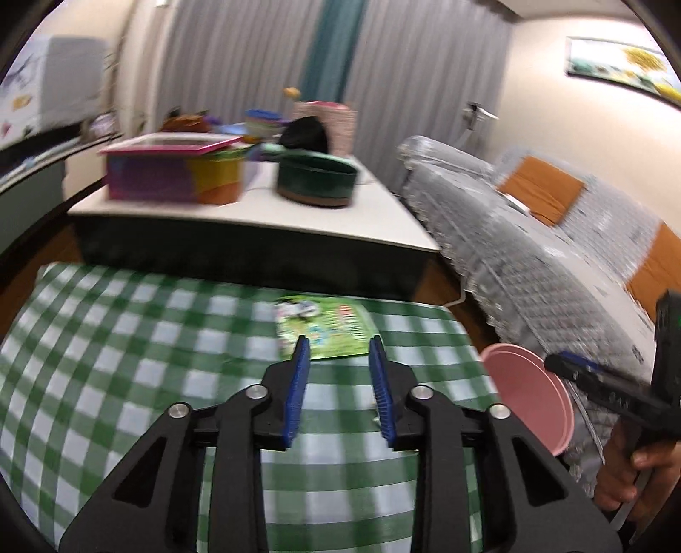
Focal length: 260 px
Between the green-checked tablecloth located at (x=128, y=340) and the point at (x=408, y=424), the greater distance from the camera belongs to the green-checked tablecloth located at (x=128, y=340).
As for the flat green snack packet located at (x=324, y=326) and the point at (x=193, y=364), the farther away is the flat green snack packet located at (x=324, y=326).
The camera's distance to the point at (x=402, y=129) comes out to 74.5 in.
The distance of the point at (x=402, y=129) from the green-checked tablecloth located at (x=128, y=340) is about 88.6 in.
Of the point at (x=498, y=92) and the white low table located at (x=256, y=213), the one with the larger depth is the point at (x=498, y=92).
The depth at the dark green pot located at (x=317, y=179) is 14.2 in.
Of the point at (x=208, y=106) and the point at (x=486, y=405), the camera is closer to the point at (x=486, y=405).
